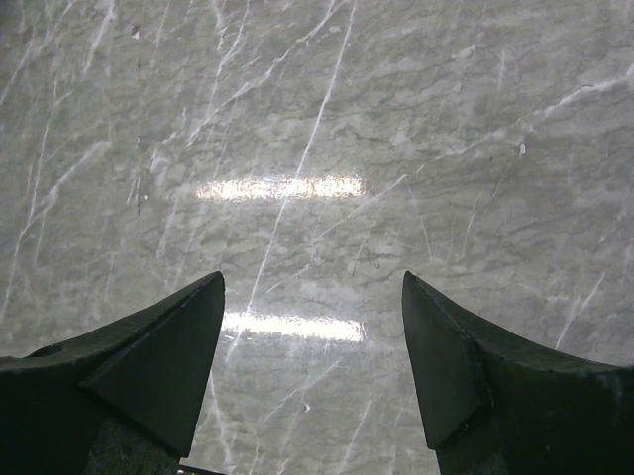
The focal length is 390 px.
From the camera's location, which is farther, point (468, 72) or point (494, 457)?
point (468, 72)

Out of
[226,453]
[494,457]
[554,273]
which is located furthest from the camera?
[226,453]

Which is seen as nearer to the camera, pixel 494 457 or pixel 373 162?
pixel 494 457

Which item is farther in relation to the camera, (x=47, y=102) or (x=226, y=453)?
(x=47, y=102)

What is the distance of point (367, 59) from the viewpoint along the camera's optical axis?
30.8cm

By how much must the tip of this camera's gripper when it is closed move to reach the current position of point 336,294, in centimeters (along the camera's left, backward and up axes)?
(-1.4, -16.8, -2.9)

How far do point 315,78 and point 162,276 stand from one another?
0.748ft

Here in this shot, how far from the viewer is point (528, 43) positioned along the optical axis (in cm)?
27.3

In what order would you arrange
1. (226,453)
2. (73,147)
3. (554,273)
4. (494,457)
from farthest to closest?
(73,147)
(226,453)
(554,273)
(494,457)

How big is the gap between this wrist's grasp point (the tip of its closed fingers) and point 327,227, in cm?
17.2

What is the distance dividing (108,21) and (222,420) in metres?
0.403

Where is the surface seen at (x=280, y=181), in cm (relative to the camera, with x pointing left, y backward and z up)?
(3.8, -33.1, 4.6)

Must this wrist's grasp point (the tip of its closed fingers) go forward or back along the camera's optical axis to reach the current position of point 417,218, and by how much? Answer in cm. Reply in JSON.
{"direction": "forward", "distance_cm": 14.8}

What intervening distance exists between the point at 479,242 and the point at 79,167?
39.1cm

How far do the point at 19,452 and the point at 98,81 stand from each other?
0.425 meters

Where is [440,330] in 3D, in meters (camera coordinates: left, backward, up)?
(-0.029, -0.098, -0.024)

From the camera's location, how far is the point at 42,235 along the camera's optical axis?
1.362ft

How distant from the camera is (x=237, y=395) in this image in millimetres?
345

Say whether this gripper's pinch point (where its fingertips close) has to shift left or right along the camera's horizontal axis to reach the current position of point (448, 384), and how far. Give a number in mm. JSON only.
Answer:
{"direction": "right", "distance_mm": 35}

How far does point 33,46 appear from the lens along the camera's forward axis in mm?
416

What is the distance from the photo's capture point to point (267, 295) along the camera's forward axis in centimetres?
33.5

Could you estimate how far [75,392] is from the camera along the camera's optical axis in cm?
6.3

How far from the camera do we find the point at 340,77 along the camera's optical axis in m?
0.315

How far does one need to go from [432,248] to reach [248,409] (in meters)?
0.212

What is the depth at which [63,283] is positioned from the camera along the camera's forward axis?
407 mm

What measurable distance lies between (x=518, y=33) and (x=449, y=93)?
2.41 inches

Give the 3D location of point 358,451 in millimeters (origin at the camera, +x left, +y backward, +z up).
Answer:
(-27, -313, -175)
